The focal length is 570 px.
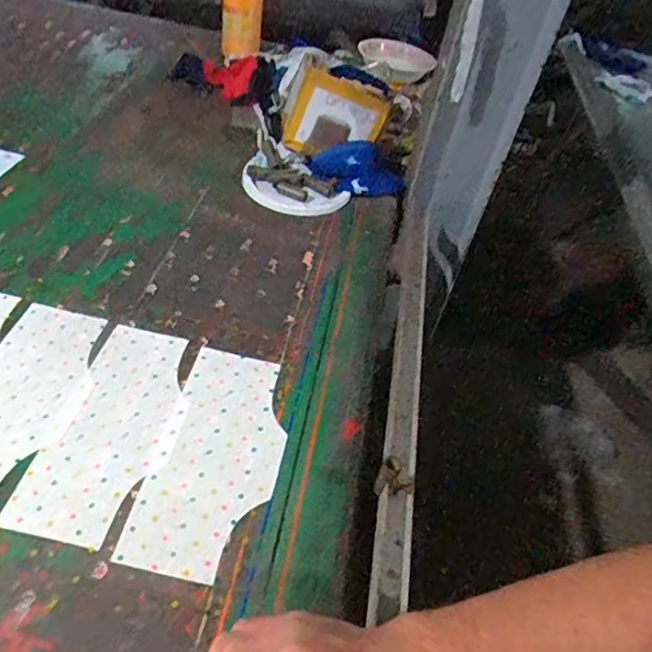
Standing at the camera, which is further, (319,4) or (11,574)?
(319,4)

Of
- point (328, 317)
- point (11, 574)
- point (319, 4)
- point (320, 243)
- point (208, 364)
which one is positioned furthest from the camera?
point (319, 4)

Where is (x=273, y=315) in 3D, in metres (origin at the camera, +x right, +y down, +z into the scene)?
(-0.075, -0.015, 0.812)

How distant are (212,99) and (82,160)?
35.7 cm

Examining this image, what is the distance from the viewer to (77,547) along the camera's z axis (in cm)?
54.8

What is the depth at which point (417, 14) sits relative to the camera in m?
2.106

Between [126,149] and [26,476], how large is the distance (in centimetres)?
66.5

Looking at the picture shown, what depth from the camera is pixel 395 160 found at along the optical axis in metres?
1.122

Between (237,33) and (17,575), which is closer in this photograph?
(17,575)

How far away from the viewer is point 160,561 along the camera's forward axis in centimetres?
55.2

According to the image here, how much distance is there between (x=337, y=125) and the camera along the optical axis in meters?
1.033

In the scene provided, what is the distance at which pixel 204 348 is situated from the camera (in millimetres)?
749

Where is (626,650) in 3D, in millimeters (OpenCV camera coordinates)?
(200, 216, 395)

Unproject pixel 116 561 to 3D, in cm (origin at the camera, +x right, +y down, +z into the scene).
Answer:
(-20.0, 22.6, 54.5)

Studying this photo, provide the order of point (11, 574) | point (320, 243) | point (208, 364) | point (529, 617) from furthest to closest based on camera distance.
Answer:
point (320, 243), point (208, 364), point (11, 574), point (529, 617)

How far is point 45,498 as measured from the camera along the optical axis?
575 mm

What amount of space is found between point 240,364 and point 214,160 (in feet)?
1.626

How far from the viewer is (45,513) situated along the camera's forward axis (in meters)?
0.565

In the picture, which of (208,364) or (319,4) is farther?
(319,4)

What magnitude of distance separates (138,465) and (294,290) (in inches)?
13.88

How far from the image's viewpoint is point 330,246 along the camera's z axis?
0.938 m

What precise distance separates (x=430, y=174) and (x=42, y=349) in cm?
76.3

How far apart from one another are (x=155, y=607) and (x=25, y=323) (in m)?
0.407
